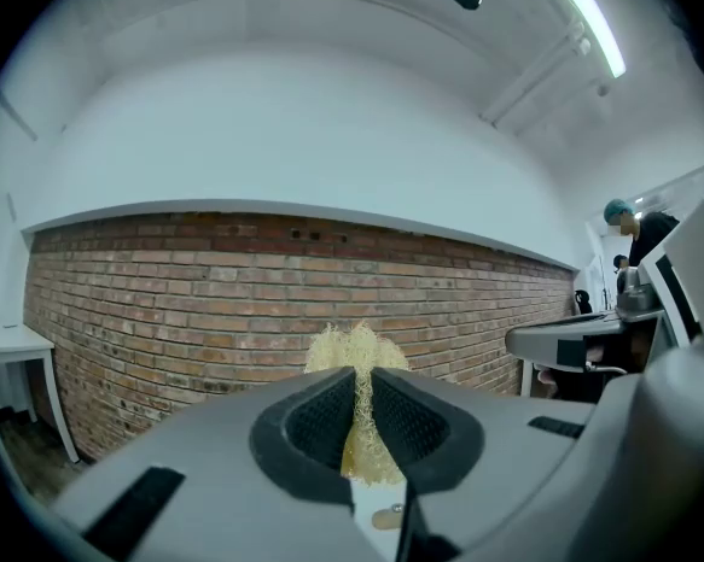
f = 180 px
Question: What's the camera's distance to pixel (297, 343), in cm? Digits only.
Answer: 62.4

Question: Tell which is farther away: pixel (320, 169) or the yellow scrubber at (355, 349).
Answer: pixel (320, 169)

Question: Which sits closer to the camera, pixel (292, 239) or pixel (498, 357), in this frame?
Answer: pixel (292, 239)

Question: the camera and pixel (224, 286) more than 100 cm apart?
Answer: nope

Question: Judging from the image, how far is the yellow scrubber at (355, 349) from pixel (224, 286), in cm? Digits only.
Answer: 66.2

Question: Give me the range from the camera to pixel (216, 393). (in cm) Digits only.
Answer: 51.7

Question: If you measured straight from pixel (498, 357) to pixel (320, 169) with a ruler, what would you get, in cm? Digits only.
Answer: 133.6

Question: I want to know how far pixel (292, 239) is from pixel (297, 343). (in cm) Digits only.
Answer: 39.0

